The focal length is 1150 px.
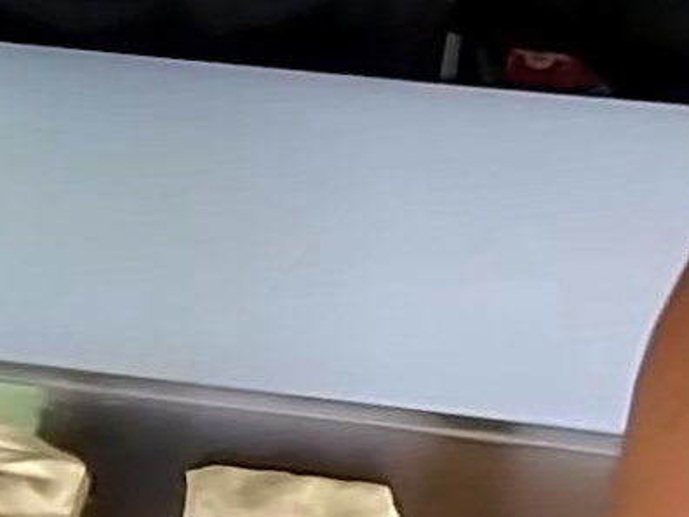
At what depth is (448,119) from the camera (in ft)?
1.986

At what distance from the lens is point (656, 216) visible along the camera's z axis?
51.4 centimetres

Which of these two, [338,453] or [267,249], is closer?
[267,249]

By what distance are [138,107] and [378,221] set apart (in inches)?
6.70

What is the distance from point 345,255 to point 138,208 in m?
0.133

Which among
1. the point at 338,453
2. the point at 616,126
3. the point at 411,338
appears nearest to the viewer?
the point at 616,126

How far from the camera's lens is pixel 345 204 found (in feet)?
2.078

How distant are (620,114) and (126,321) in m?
0.301

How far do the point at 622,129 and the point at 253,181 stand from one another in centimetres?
21.7

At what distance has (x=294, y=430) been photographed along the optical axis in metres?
0.772

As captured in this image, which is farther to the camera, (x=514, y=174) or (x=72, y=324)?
(x=72, y=324)

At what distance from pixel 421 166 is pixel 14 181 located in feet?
0.828

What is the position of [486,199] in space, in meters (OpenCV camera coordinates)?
(0.070, -0.029, 0.585)

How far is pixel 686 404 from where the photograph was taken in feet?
0.911

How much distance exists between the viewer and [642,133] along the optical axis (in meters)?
0.526

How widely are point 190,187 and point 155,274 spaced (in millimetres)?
54

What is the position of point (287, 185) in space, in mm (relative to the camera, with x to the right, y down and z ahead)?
(-32, -40, 650)

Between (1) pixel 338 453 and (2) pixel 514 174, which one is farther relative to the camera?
(1) pixel 338 453

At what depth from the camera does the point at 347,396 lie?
61.8 centimetres

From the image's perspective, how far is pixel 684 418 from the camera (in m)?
0.276

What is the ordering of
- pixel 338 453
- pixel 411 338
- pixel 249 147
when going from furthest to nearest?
pixel 338 453
pixel 249 147
pixel 411 338

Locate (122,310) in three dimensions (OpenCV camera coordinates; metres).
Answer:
(-0.130, 0.031, 0.670)

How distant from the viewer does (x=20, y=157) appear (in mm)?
692
